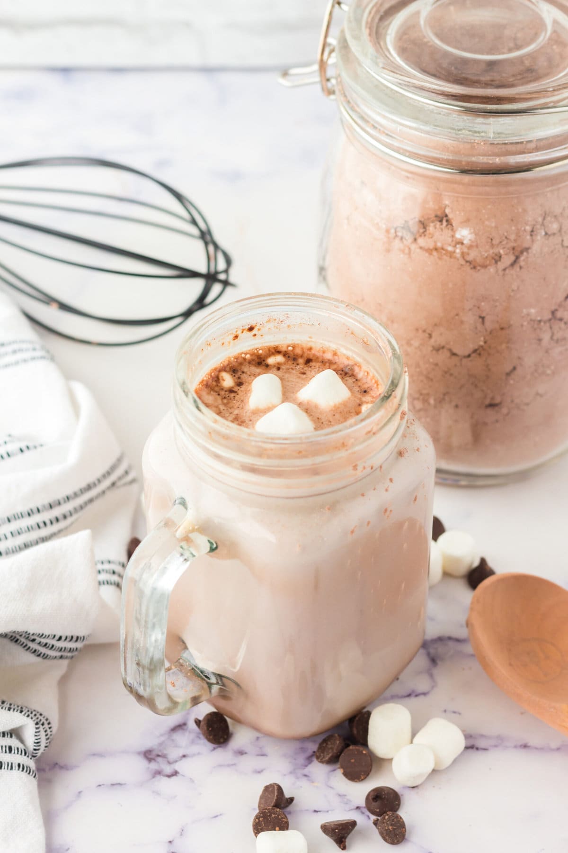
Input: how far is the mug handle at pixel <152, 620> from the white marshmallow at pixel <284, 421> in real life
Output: 2.8 inches
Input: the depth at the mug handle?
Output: 16.7 inches
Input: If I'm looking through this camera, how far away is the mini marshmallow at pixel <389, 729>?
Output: 18.4 inches
